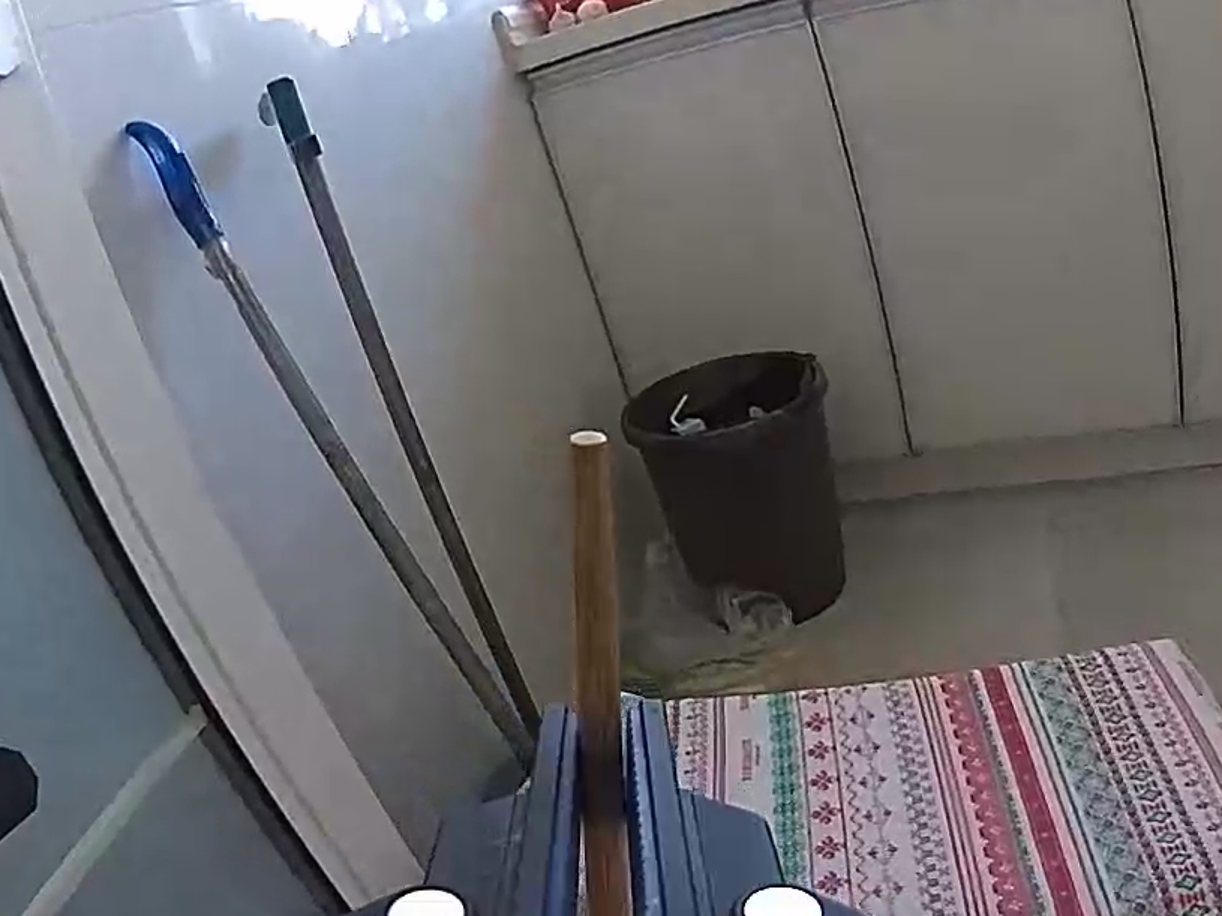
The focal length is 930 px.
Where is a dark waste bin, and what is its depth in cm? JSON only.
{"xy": [742, 477], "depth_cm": 105.4}
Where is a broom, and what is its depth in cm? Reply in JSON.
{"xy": [291, 378], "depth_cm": 66.3}
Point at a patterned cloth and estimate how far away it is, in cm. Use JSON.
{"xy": [1071, 838], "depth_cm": 44.5}
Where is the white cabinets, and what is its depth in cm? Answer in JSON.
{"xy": [997, 192], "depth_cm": 103.5}
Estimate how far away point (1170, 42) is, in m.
0.852
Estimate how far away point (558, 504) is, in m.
1.139
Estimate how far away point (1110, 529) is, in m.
1.100
